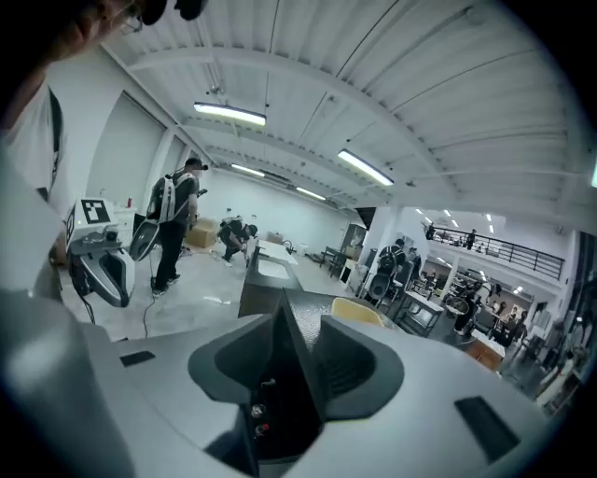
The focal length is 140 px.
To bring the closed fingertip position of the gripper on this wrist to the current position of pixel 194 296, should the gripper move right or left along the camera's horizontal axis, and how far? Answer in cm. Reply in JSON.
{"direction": "left", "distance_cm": 132.0}

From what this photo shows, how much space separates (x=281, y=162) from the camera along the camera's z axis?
3901mm

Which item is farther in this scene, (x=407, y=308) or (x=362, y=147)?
(x=407, y=308)

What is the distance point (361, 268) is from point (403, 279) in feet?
3.82

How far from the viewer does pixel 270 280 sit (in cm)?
113.6

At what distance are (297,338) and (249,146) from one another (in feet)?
13.87

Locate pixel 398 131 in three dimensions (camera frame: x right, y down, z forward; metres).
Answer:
(1.245, -1.376, 1.198)

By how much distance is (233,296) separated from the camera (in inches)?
75.78

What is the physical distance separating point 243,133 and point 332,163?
2.10 metres

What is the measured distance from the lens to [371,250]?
400.9 centimetres

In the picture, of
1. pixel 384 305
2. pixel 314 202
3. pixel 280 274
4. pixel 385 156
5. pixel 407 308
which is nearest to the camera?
pixel 280 274

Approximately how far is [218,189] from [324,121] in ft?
14.70

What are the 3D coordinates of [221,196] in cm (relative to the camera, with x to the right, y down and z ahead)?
(-277.9, -182.8, 479.6)

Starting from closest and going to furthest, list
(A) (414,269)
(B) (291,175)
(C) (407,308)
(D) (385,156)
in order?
(D) (385,156) < (C) (407,308) < (A) (414,269) < (B) (291,175)

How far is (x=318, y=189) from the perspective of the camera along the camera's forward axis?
182.93 inches

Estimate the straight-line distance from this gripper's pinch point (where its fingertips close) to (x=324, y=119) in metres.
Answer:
2.54

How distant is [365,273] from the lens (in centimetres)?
360.6

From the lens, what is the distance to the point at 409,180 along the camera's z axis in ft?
7.54

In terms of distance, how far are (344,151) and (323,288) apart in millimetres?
2928

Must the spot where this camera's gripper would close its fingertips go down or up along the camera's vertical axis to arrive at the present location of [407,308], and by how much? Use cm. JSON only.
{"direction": "down", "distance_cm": 126.0}

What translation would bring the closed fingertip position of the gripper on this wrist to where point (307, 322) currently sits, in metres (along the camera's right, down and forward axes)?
(0.032, 0.109, 0.167)

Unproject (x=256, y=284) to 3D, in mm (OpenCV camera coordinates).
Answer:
(-286, 290, 1007)

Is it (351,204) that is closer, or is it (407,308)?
(407,308)

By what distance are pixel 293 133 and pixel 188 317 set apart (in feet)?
10.81

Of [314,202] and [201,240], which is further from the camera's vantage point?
[314,202]

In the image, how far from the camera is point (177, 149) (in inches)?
105.94

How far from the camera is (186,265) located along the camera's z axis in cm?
216.2
